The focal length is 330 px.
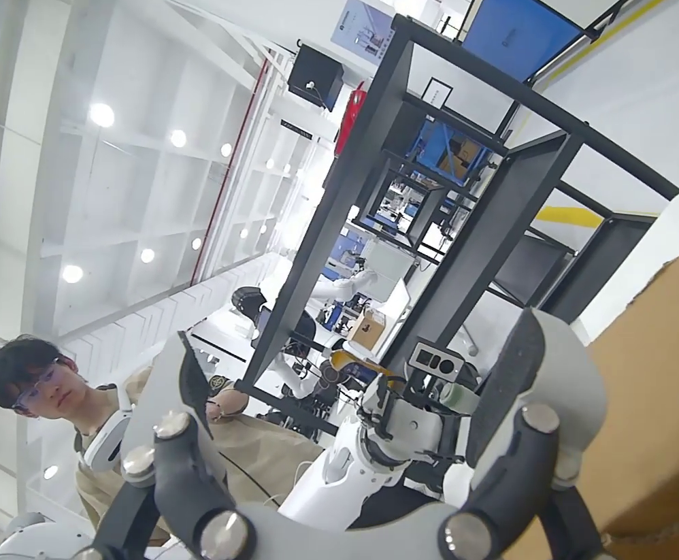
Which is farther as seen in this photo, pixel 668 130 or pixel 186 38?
pixel 186 38

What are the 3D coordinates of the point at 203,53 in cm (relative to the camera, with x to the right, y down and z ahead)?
(-168.6, -273.1, 421.9)

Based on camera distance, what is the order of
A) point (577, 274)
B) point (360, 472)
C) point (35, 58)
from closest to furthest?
point (360, 472), point (577, 274), point (35, 58)

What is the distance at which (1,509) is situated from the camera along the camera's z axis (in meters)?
3.645

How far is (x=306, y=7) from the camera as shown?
3297 millimetres

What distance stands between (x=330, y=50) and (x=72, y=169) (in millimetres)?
2927

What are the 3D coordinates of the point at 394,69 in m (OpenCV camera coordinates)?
(0.091, -0.354, 0.577)

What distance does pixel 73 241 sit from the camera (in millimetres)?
3929

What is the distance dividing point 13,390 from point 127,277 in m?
4.598

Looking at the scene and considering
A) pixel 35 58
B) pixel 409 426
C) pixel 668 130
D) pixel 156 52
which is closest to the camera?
pixel 409 426

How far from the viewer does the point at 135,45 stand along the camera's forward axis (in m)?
3.598

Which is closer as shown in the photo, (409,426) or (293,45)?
(409,426)

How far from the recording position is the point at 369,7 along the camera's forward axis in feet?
10.407

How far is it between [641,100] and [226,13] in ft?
12.189

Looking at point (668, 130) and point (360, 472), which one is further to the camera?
point (668, 130)

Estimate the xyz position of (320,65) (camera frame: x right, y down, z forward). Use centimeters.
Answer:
(-21.4, -221.3, 359.0)

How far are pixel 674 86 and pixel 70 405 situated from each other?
261.4cm

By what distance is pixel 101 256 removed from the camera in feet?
14.196

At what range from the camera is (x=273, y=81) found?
509.1 cm

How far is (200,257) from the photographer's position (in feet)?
19.164

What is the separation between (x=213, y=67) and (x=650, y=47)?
4.675 m

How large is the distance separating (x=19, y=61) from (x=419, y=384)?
4241mm

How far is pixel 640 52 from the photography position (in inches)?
70.84
